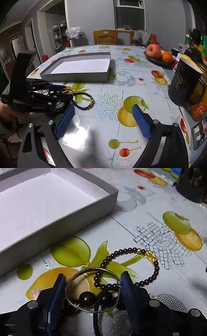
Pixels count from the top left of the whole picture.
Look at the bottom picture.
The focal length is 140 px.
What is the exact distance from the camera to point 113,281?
143 millimetres

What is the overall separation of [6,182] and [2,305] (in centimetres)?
23.1

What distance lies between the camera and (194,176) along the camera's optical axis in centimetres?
23.6

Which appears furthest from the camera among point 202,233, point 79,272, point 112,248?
point 202,233

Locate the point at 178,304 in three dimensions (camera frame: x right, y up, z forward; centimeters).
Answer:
(8.1, -5.7, 13.3)

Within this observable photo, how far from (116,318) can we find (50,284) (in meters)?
0.070

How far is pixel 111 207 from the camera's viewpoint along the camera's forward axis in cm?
19.4

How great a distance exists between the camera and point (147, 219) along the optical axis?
0.209 metres

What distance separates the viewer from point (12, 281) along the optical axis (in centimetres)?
12.5

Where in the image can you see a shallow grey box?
[52,226]

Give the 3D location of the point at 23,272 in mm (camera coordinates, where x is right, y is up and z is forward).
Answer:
(-83, -23, 134)

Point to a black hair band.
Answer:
(106, 334)

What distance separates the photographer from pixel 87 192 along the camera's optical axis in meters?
0.224

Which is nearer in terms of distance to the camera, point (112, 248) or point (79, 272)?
point (79, 272)

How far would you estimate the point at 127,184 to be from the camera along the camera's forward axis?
0.906 feet

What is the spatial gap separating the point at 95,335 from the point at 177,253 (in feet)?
0.463

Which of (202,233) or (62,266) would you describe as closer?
(62,266)

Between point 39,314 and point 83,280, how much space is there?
0.228ft

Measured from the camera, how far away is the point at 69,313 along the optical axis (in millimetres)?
117
